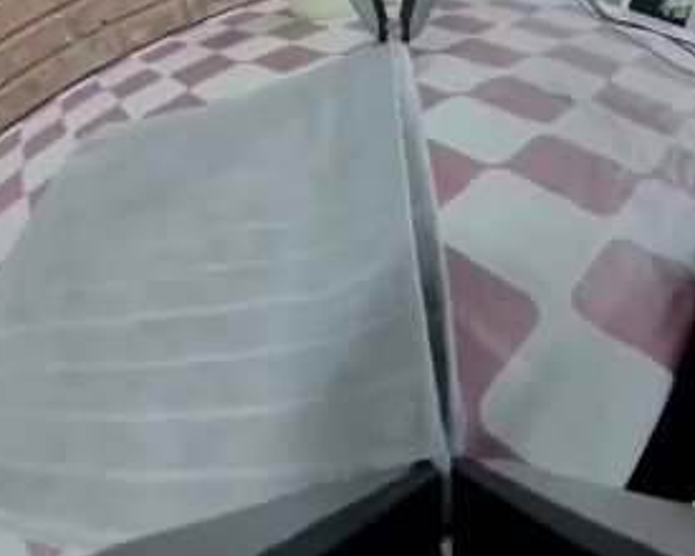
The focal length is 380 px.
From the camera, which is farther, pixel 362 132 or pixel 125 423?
pixel 362 132

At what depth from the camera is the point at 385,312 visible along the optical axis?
0.557 ft

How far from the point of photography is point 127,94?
0.454 metres

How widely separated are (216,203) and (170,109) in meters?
0.219

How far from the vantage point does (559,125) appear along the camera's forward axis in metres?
0.258

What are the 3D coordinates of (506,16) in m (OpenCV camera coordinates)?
(0.206, -0.371, 0.437)

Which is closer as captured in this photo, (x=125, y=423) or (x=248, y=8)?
(x=125, y=423)

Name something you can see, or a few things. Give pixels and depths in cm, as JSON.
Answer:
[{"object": "cloth", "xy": [205, 299], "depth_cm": 19.9}]

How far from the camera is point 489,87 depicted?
30.8 centimetres

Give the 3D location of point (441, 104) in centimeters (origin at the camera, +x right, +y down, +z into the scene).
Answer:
(7.5, -14.8, 29.9)

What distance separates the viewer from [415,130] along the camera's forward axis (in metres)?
0.266

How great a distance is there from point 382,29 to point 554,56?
0.696ft

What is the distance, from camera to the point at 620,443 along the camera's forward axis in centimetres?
12.4

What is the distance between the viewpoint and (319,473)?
0.474ft

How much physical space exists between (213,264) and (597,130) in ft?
0.958

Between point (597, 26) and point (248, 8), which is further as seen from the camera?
point (248, 8)

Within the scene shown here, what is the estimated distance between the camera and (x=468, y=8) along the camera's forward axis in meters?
0.469

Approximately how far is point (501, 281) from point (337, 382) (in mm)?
96
